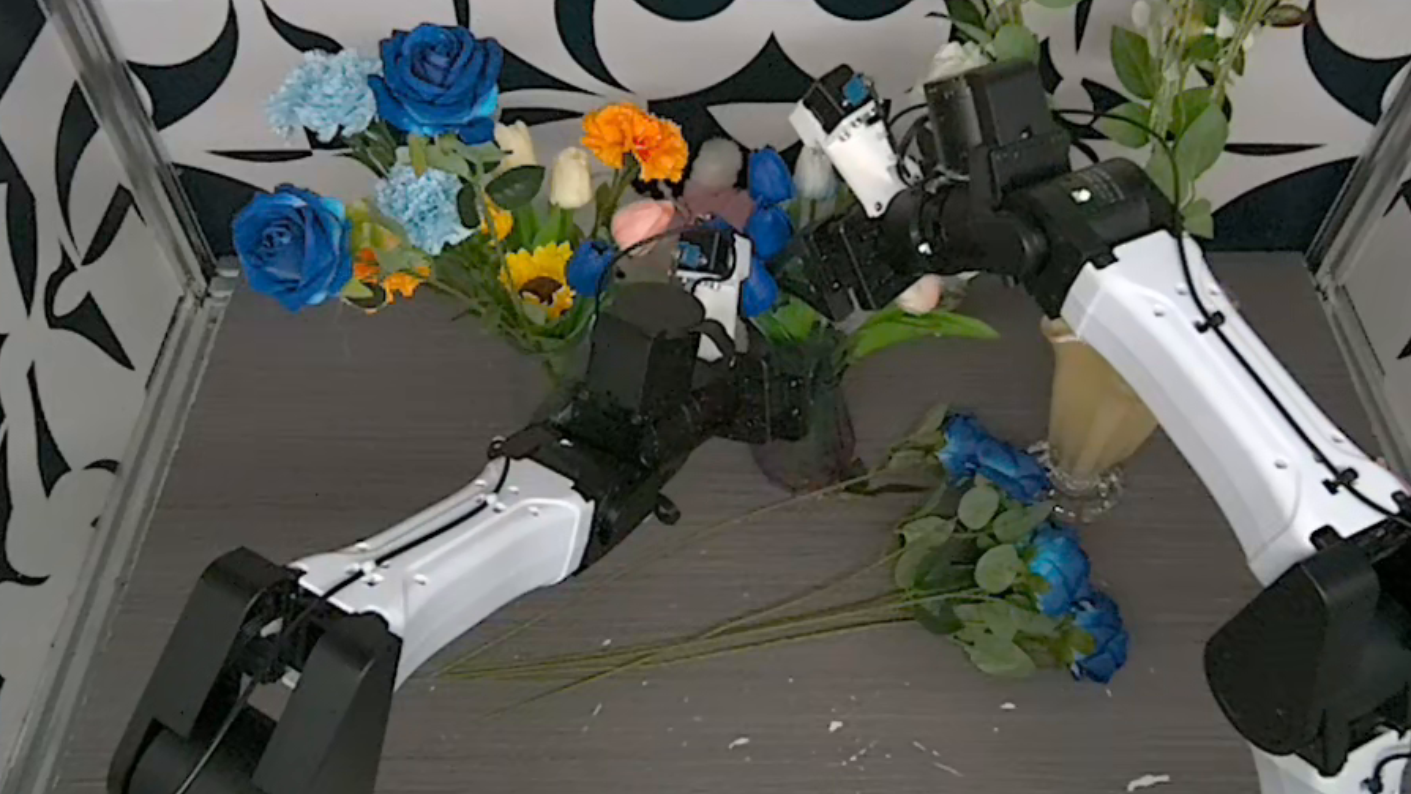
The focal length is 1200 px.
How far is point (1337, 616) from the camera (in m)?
0.514
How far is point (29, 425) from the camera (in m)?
0.985
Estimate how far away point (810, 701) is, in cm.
93.5
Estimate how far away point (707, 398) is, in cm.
78.2
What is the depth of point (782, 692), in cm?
94.0
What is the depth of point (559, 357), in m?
0.903
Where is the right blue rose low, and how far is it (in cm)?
(1056, 635), 93.2 cm
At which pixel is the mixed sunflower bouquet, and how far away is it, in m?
(401, 164), 0.668 m
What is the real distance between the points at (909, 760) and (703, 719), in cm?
16.0
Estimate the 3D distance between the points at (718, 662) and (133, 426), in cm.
62.8
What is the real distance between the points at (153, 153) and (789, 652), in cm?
75.8
